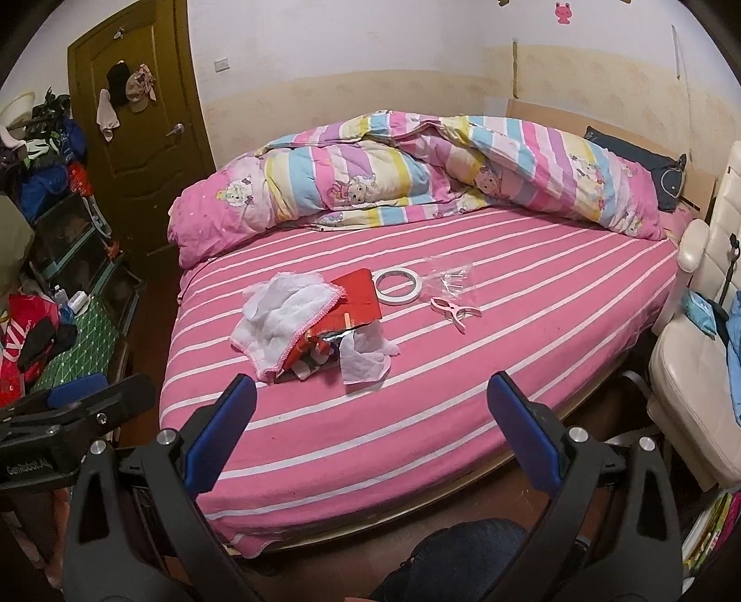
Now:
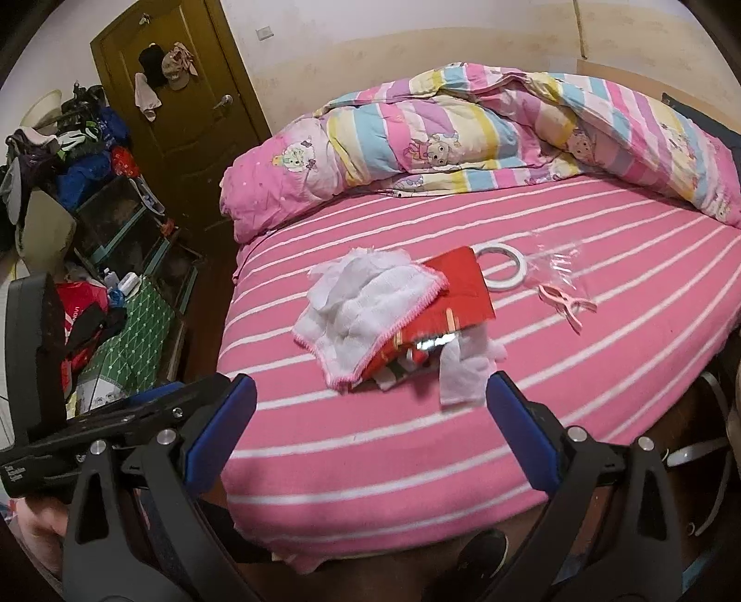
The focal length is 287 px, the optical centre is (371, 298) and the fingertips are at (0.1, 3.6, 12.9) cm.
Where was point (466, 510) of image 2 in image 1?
[378, 478]
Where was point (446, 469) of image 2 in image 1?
[355, 441]
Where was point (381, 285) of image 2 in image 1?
[298, 298]
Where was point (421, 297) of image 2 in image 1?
[325, 305]
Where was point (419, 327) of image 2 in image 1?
[323, 326]
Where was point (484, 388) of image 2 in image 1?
[379, 373]
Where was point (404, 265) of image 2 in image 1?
[317, 284]
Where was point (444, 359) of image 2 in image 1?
[343, 349]
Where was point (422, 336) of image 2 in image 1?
[325, 332]
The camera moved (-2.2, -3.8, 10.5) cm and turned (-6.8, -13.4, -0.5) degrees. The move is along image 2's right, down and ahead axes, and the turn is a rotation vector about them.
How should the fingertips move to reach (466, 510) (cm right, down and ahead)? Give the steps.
In image 1: (378, 478)
Lens distortion: too large to triangulate
Depth ≈ 25.0 cm
Right of the camera ≈ 10.9 cm
Down from the camera ≈ 24.5 cm
Offset = (right, down, depth) - fingertips = (10.9, 24.5, 25.0) - (0.1, 3.6, 12.9) = (10.8, 20.9, 12.1) cm
Between the fingers? no
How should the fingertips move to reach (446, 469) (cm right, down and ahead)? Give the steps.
In image 1: (355, 441)
Lens distortion: too large to triangulate
Depth ≈ 26.8 cm
Right of the camera ≈ 8.3 cm
Down from the camera ≈ 19.0 cm
Offset = (right, down, depth) - fingertips = (8.3, 19.0, 26.8) - (0.1, 3.6, 12.9) = (8.2, 15.4, 13.9) cm
Between the fingers? no
